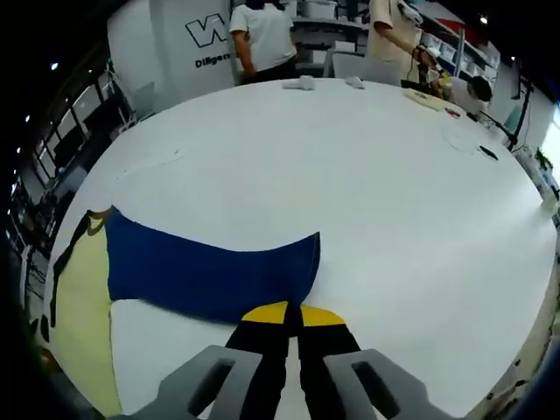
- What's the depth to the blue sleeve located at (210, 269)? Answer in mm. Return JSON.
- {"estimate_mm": 183}
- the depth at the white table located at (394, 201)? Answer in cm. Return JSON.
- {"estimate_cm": 23.3}
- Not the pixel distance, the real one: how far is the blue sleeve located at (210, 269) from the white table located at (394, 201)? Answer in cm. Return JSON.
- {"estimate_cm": 25.3}
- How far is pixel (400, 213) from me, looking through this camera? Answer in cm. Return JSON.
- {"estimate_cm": 22.0}
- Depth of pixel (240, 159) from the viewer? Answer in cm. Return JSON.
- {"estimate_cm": 30.7}
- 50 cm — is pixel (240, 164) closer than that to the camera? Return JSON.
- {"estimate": true}
